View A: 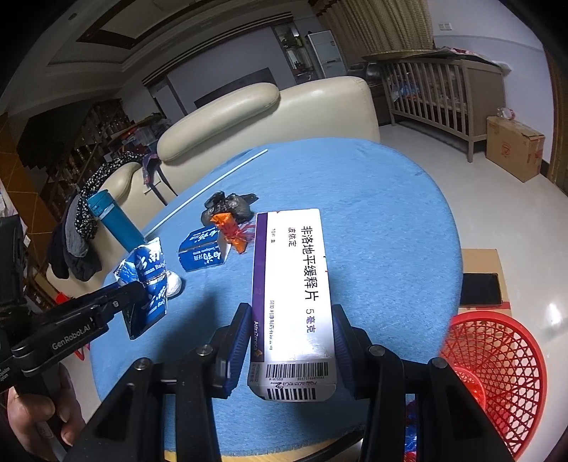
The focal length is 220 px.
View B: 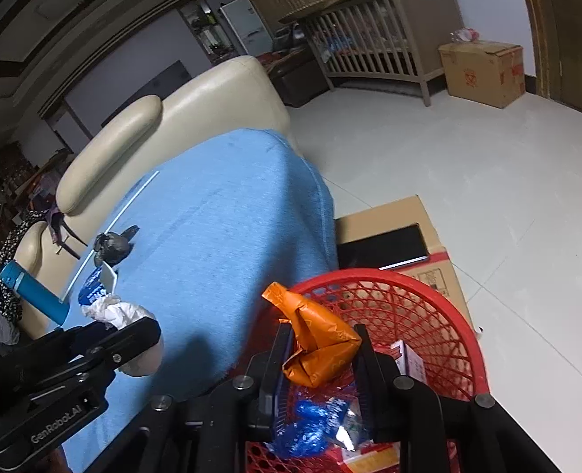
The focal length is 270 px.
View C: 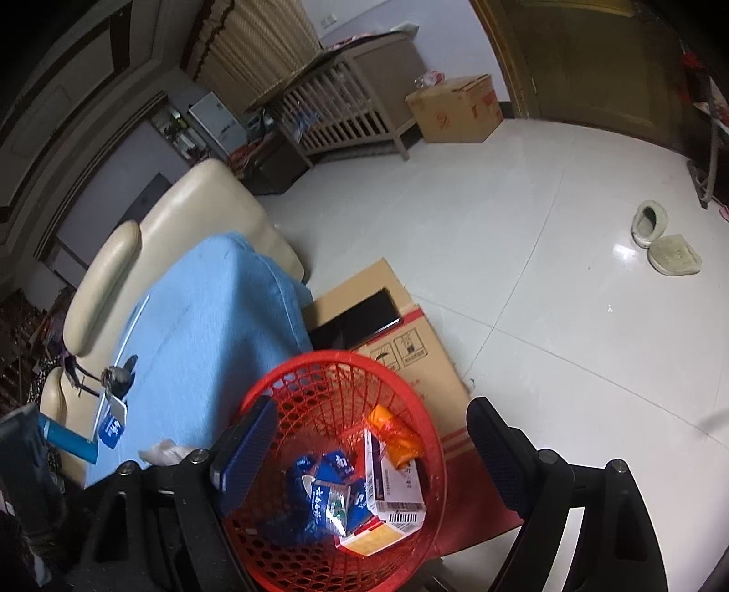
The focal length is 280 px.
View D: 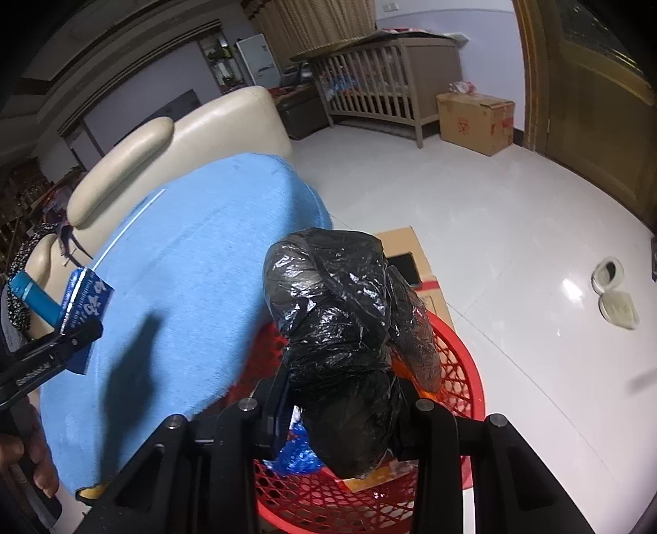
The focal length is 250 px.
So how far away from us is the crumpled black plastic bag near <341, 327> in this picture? 9.2 cm
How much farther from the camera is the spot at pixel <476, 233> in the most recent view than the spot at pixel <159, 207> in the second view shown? 42.3 cm
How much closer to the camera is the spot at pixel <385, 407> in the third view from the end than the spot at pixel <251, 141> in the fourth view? 70.9 cm
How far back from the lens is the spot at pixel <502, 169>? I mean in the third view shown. 115.3 cm
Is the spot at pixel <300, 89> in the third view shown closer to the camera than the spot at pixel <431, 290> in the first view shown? no
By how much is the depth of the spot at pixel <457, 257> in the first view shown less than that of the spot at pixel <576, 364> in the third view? 39.6 cm
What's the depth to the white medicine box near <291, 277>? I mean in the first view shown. 12.6 cm
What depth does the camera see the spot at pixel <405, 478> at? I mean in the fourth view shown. 21.8 cm
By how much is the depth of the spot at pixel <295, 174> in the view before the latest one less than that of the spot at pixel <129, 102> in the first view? 53.7 cm
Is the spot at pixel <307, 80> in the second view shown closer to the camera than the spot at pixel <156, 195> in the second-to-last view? yes
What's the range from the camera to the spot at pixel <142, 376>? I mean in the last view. 21.1 cm
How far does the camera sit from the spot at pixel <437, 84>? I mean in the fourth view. 124.4 cm
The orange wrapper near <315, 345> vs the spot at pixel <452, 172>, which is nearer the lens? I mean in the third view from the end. the orange wrapper near <315, 345>
